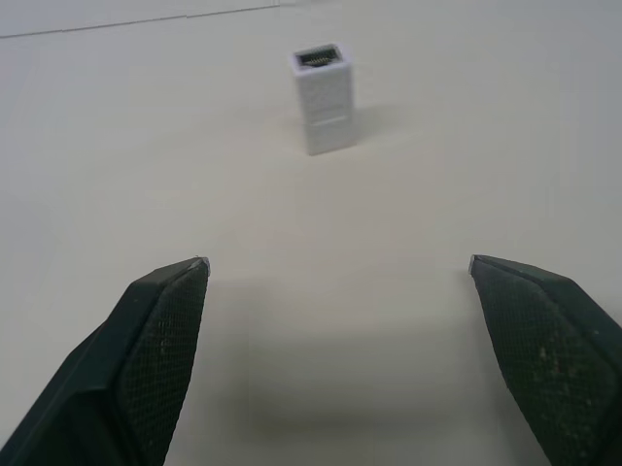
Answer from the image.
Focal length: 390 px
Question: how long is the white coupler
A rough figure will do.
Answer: Around 4 cm

